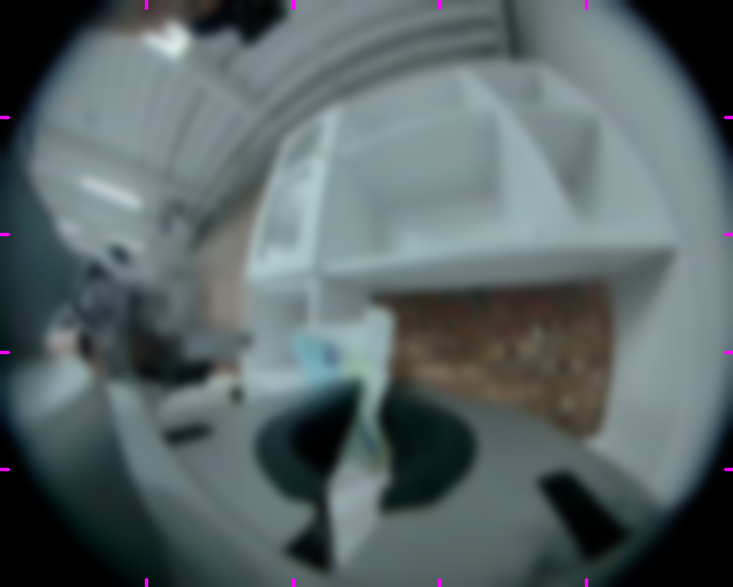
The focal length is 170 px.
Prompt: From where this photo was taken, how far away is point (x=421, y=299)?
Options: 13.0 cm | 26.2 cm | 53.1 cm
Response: 53.1 cm

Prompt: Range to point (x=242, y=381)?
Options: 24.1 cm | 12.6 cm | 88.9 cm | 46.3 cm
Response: 88.9 cm

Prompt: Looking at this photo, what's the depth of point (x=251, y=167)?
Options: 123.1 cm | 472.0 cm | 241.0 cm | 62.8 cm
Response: 123.1 cm

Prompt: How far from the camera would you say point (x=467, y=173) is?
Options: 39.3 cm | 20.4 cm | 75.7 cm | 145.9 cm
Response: 39.3 cm

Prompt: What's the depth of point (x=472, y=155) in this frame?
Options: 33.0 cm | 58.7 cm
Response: 33.0 cm

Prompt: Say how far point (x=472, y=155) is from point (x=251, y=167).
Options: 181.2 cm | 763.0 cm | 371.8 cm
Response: 181.2 cm

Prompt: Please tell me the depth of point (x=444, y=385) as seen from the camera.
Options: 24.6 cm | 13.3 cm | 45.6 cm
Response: 45.6 cm

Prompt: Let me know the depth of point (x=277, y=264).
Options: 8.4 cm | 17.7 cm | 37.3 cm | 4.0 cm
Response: 37.3 cm

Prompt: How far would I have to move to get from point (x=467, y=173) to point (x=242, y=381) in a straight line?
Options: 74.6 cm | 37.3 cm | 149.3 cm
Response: 149.3 cm

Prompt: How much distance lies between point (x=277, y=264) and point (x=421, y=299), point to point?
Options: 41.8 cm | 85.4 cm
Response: 41.8 cm

